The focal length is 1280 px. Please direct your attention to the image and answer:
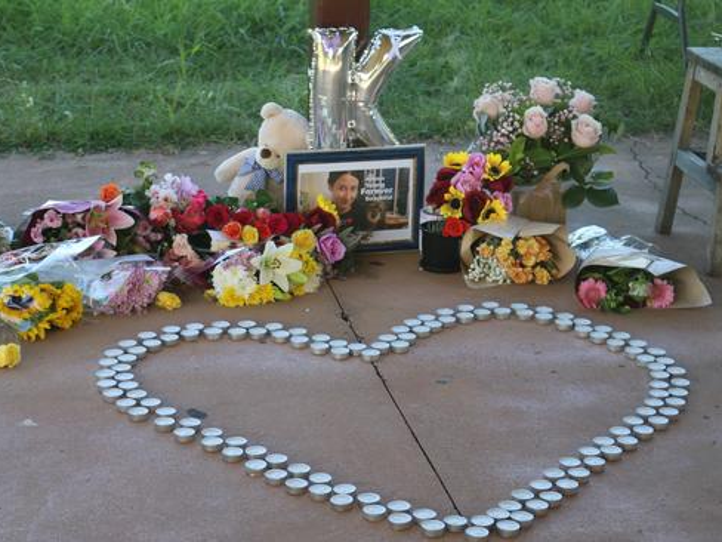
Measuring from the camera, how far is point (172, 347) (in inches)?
148

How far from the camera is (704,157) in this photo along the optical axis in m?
4.85

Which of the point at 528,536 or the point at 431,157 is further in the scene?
the point at 431,157

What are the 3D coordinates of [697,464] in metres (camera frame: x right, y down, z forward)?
(0.82, 0.47, 3.11)

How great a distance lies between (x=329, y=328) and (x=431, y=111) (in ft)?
9.32

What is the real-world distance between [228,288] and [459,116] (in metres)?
2.73

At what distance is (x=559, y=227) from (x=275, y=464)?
5.57ft

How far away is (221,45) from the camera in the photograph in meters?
7.53

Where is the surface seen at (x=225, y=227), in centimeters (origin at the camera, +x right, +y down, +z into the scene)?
(-44, -14, 417)

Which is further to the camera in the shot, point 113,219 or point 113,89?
point 113,89

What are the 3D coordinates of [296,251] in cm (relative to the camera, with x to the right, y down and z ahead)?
(-21, -6, 415)

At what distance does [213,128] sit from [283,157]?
1767 millimetres

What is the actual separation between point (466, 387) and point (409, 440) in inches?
14.7

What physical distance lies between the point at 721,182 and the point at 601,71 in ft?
10.0

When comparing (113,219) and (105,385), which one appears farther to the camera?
(113,219)

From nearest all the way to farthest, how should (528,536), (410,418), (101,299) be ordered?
(528,536) < (410,418) < (101,299)

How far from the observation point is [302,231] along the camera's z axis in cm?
418

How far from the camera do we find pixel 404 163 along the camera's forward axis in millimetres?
4517

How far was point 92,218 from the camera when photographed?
13.8 ft

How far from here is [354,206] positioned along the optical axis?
450 cm

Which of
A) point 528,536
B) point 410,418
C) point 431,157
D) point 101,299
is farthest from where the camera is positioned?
point 431,157

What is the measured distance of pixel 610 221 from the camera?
5072 millimetres

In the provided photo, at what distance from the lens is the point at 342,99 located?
4.61 metres
